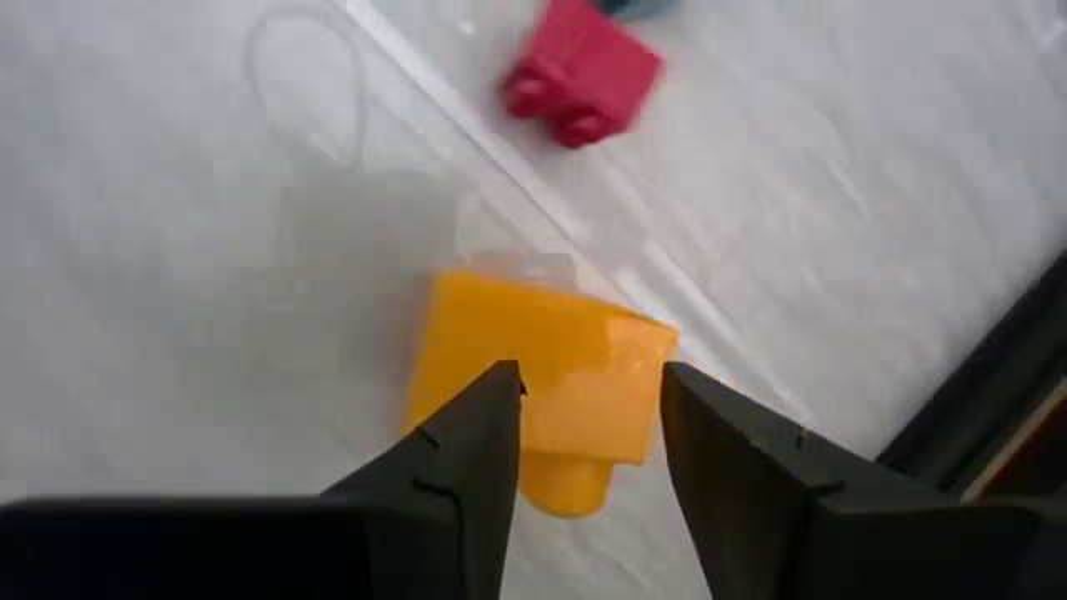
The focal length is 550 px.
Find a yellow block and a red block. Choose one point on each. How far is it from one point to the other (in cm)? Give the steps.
Yellow block: at (551, 392), depth ≈ 13.2 cm
Red block: at (582, 70), depth ≈ 12.9 cm
Difference in the image plane ≈ 7.7 cm
Depth difference = 13.2 - 12.9 = 0.3 cm
Straight-line distance = √(difference in the image plane² + depth difference²) = √(7.7² + 0.3²) = 7.7 cm
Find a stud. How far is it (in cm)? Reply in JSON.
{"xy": [567, 484], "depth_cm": 13.8}
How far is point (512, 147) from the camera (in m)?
0.159
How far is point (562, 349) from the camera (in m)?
0.132
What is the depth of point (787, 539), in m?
0.063
